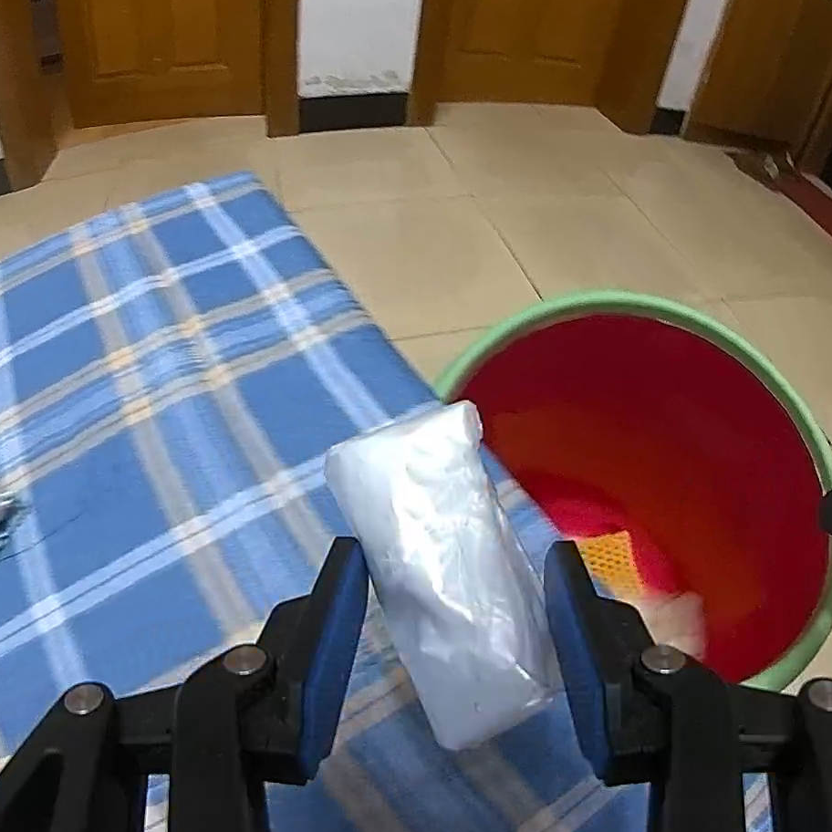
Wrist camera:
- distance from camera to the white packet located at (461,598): 100 mm
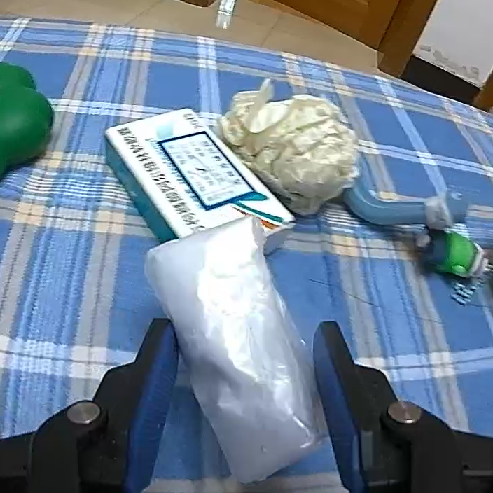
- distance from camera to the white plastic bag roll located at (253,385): 97 mm
